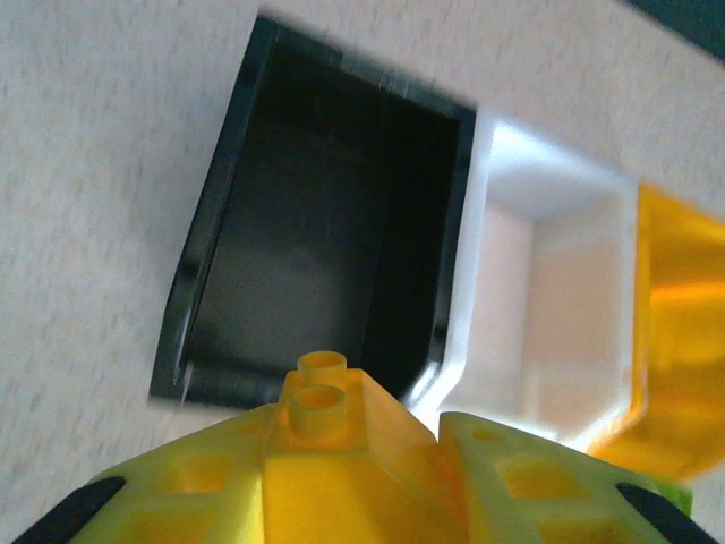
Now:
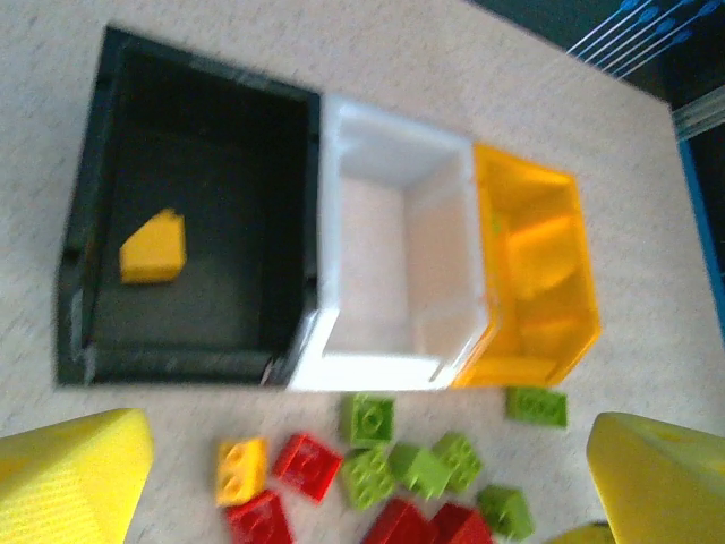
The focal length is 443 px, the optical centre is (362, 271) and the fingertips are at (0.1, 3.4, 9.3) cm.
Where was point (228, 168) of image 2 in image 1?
[352, 176]
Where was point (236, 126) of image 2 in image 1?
[370, 134]
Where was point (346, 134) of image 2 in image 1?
[495, 159]
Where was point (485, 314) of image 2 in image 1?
[628, 393]
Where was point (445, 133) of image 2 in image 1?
[606, 169]
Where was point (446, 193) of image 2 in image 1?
[595, 238]
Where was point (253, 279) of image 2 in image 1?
[363, 301]
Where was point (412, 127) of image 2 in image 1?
[570, 159]
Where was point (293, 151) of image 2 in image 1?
[434, 170]
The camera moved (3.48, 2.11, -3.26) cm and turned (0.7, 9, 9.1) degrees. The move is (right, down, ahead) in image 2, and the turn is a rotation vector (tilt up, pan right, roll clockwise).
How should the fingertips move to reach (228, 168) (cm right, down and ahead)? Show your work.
Same point in image 1: (352, 176)
Lens distortion: small
Corrected for the turn = (352, 176) rotated by (-0.7, -9, -9.1) degrees = (267, 188)
Parallax in x = 267 − 228 = 39 px
Pixels from centre = 267 − 362 = -95 px
Depth = (focal length × move right − pixels from centre × move ahead) ÷ parallax = (443 × 3.48 − (-95) × (-3.26)) ÷ 39 = (1541.64 − 309.7) ÷ 39 = 1231.94 ÷ 39 = 31.6 cm
Right of the camera = (x − centre x) × depth ÷ focal length = (228 − 362) × 31.6 ÷ 443 = -9.6 cm
Down from the camera = (y − centre y) × depth ÷ focal length = (168 − 271) × 31.6 ÷ 443 = -7.3 cm
Offset = (right, down, depth) − fingertips = (-9.6, -7.3, 31.6) − (0.1, 3.4, 9.3) = (-9.7, -10.7, 22.3) cm
Would closing now pinch that exact spot? no
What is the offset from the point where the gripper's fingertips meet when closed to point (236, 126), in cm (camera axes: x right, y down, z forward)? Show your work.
Same point in image 1: (370, 134)
Lens distortion: small
Corrected for the turn = (370, 134) rotated by (-0.7, -9, -9.1) degrees = (279, 144)
Parallax in x = 279 − 236 = 43 px
Pixels from centre = 279 − 362 = -83 px
Depth = (focal length × move right − pixels from centre × move ahead) ÷ parallax = (443 × 3.48 − (-83) × (-3.26)) ÷ 43 = (1541.64 − 270.58) ÷ 43 = 1271.06 ÷ 43 = 29.6 cm
Right of the camera = (x − centre x) × depth ÷ focal length = (236 − 362) × 29.6 ÷ 443 = -8.4 cm
Down from the camera = (y − centre y) × depth ÷ focal length = (126 − 271) × 29.6 ÷ 443 = -9.7 cm
Offset = (right, down, depth) − fingertips = (-8.4, -9.7, 29.6) − (0.1, 3.4, 9.3) = (-8.5, -13.1, 20.3) cm
Would closing now pinch that exact spot? no
